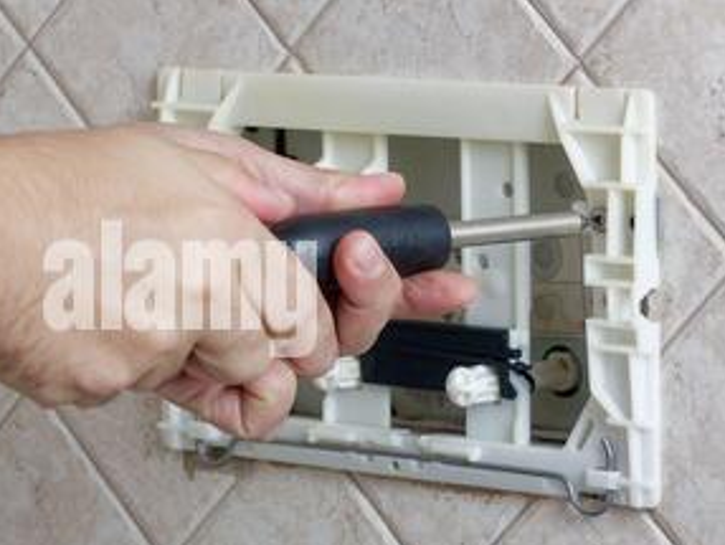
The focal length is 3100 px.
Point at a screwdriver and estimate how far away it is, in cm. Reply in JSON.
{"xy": [419, 234], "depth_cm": 108.2}
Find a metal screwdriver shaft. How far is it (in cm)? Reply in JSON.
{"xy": [515, 229], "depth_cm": 114.7}
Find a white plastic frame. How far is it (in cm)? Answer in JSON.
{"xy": [505, 277], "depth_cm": 121.3}
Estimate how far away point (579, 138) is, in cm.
117.9
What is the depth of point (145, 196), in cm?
103.5
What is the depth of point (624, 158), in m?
1.163
